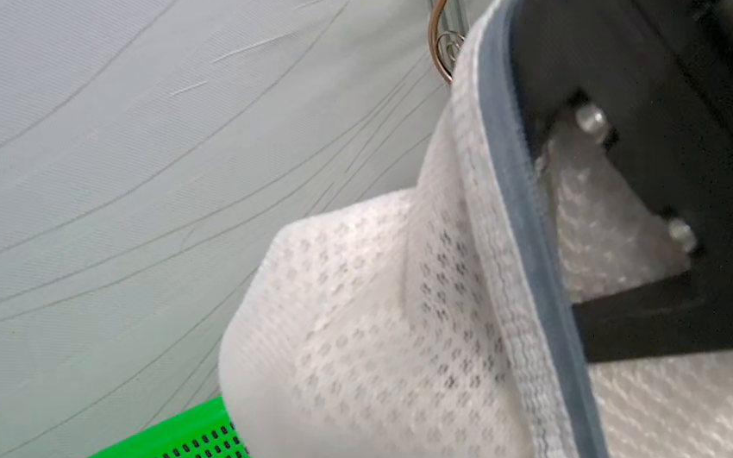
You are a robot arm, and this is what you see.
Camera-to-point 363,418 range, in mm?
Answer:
~129 mm
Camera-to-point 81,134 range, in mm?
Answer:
~550 mm
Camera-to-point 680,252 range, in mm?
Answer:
~91 mm
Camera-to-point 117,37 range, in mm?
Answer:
~558 mm
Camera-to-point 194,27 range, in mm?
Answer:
~596 mm
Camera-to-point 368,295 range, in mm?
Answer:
~134 mm
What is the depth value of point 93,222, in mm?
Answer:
~564 mm
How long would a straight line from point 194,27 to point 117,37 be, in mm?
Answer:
~66 mm
